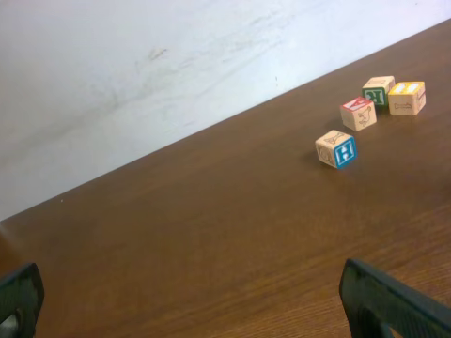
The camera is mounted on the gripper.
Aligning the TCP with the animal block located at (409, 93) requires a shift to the right.
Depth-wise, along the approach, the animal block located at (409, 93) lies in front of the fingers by 29.8 centimeters.
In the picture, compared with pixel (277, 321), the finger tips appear higher.
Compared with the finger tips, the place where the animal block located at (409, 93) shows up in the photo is higher.
